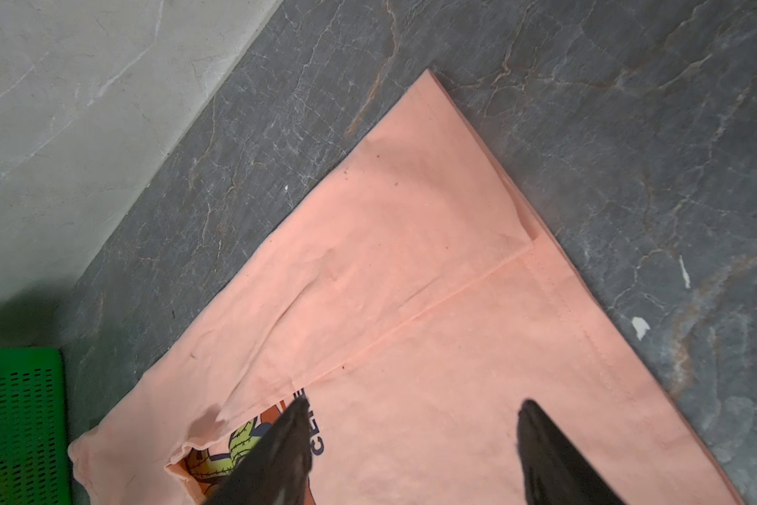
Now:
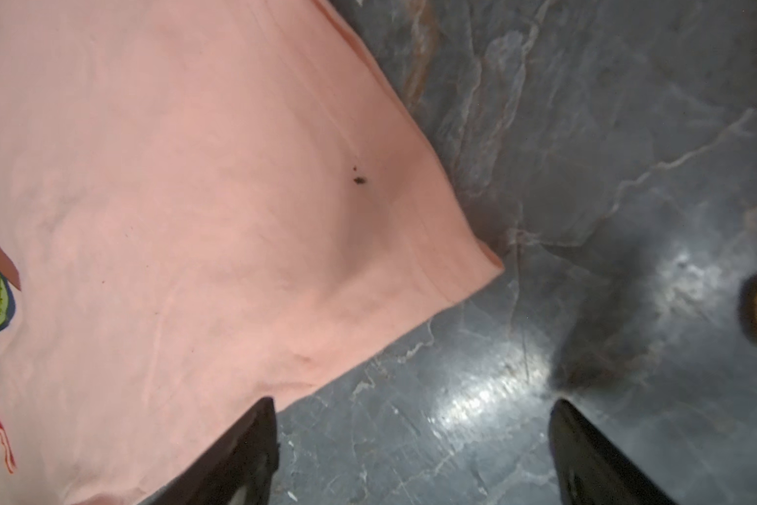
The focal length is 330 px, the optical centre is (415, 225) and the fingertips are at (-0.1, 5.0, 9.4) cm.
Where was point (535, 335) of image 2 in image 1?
out of view
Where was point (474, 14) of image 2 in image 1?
[720, 378]
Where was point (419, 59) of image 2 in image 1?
[676, 384]
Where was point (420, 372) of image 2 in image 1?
out of view
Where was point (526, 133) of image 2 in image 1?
[750, 456]
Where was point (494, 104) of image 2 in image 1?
[728, 430]
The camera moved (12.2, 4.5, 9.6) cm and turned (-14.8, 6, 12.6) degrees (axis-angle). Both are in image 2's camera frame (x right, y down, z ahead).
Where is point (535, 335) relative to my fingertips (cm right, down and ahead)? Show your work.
In image 1: out of view, so can't triangulate
Estimated depth ≈ 10.2 cm
Right of the camera ≈ 3.7 cm
Down from the camera ≈ 3.2 cm
Offset = (right, down, depth) - fingertips = (3.7, 3.2, 10.2) - (-0.1, 5.0, 9.4) = (3.8, -1.8, 0.8) cm
If I closed now, would that point be between the fingertips? maybe
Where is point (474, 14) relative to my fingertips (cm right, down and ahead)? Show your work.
In image 1: (720, 378)
Lens distortion: small, but non-square pixels can throw off triangulation
Estimated depth ≈ 8.7 cm
Right of the camera ≈ 1.6 cm
Down from the camera ≈ -5.2 cm
Offset = (right, down, depth) - fingertips = (1.6, -5.2, 8.7) - (-0.1, 5.0, 9.4) = (1.7, -10.2, -0.7) cm
If I closed now, would that point be between the fingertips? no
